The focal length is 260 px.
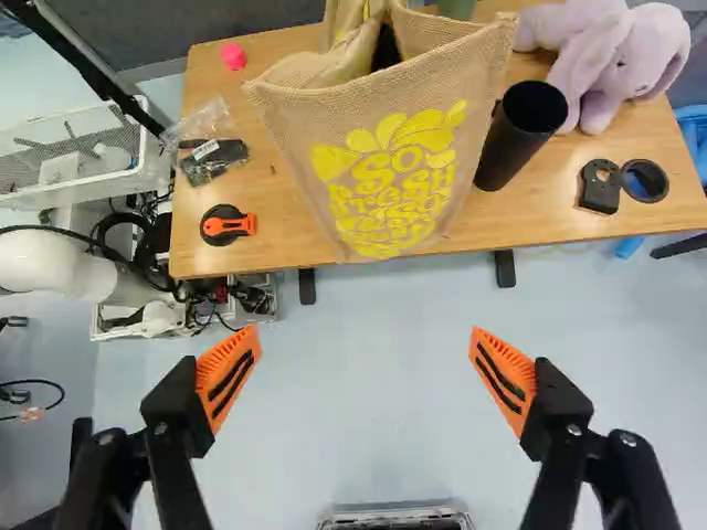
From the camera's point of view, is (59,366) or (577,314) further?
(59,366)

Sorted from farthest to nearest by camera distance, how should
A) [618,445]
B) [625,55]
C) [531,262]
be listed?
[531,262]
[625,55]
[618,445]

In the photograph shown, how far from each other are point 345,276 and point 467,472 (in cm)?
91.9

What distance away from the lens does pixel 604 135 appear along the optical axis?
50.7cm

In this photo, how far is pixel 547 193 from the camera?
1.627 ft

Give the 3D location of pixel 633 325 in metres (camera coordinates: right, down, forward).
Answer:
(1.118, 0.199, 1.061)

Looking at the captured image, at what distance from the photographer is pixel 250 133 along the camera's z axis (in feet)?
1.907

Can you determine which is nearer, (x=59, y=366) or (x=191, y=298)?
(x=191, y=298)

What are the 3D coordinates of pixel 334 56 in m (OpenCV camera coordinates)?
(-0.026, -0.209, 0.249)

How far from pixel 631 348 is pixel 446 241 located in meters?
1.137

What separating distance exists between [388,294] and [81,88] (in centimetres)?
125.0

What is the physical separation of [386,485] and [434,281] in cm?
84.1

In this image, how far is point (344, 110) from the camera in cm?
20.4

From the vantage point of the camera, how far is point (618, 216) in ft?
1.561

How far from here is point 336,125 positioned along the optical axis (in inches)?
8.51

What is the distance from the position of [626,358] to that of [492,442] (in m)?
0.641

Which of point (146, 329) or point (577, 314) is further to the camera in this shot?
point (577, 314)

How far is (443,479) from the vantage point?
3.335 feet

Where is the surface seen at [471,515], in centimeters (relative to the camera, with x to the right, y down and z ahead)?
(41.6, 90.2, 98.6)

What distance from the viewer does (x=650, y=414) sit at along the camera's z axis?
0.989 m

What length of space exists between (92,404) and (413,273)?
1.586 metres

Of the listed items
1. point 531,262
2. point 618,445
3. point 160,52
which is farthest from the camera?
point 531,262

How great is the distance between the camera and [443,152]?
0.275m
